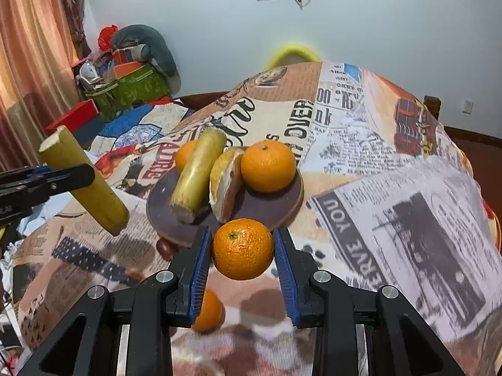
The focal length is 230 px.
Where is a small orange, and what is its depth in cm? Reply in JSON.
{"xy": [243, 246], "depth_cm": 10.7}
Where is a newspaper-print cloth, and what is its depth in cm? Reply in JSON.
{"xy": [264, 358], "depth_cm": 13.6}
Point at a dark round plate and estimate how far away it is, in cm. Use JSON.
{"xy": [270, 209], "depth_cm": 25.5}
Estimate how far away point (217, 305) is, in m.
0.164
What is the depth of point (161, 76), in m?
1.605
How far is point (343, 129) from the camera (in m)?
0.393
